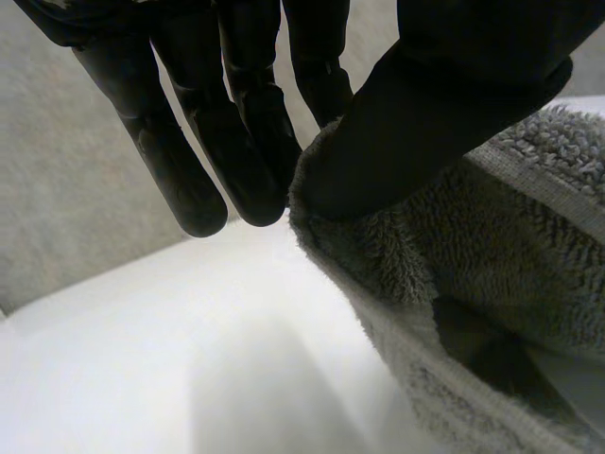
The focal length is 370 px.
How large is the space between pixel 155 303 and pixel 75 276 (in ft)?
0.879

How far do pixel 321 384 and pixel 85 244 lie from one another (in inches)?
21.64

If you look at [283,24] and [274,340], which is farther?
[283,24]

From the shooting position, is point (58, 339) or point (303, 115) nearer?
point (58, 339)

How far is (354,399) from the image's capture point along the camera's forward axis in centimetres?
26.1

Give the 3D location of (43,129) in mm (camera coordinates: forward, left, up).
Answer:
(584, 414, 161)

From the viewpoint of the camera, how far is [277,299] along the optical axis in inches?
15.94

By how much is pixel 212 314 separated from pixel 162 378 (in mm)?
93

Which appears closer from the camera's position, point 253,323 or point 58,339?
point 253,323

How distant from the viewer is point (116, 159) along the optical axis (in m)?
0.629

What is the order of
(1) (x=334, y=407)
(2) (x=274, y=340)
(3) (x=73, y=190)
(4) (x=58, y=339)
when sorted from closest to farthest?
(1) (x=334, y=407), (2) (x=274, y=340), (4) (x=58, y=339), (3) (x=73, y=190)

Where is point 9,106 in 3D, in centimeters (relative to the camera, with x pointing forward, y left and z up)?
(56.3, 44.9, 19.0)

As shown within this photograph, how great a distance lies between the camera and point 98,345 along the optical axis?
1.428 ft

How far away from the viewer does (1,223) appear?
60.0 cm

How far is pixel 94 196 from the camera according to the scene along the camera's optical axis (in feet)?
2.077

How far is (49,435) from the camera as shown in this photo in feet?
1.040

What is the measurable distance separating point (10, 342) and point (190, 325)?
0.306 metres

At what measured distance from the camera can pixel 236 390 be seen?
0.300m

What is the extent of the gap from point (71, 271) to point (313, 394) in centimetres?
56.7

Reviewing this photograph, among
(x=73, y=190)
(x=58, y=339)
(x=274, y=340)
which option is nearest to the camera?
(x=274, y=340)

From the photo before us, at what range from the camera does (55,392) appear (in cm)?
37.4

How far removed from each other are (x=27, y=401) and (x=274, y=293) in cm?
27.0

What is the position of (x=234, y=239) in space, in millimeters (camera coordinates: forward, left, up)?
(623, 115, -16)
